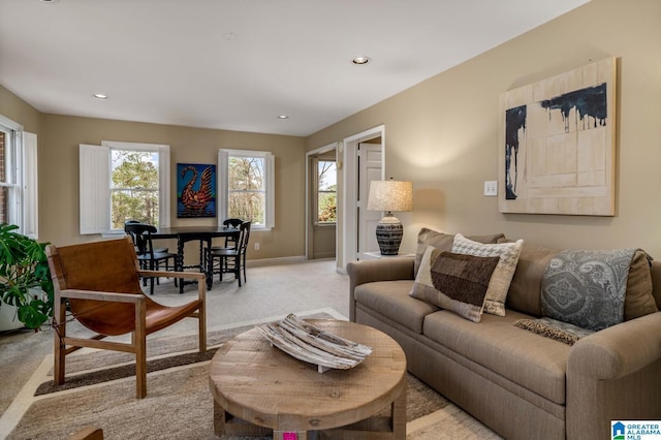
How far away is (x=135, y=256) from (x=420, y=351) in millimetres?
2197

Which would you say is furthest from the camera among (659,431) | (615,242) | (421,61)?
(421,61)

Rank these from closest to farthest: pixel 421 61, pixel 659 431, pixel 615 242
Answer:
pixel 659 431 < pixel 615 242 < pixel 421 61

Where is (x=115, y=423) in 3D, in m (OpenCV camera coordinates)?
(-1.07, 1.01, 1.70)

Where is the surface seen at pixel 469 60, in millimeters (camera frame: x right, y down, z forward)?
(1234, -1418, 3037)

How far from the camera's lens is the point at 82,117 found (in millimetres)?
5086

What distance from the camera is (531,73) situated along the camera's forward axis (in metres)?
2.53

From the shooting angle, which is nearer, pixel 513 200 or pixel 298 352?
pixel 298 352

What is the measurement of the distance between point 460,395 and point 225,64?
10.5 feet

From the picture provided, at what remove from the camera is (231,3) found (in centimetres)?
221

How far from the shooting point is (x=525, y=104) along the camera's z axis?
2525mm

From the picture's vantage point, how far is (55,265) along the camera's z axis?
6.64 feet

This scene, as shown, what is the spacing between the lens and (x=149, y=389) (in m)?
2.01

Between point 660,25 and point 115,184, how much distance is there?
618cm

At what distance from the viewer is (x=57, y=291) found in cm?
203

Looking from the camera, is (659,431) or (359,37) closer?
(659,431)

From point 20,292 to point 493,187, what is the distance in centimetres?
353

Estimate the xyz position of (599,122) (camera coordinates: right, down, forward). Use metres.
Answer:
(1.66, -0.60, 2.10)

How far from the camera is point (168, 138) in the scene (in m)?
5.60

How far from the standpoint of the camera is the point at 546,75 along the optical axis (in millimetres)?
2424

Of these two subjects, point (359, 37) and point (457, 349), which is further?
point (359, 37)

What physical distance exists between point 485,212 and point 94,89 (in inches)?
171

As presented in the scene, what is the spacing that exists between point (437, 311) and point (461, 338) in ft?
1.02
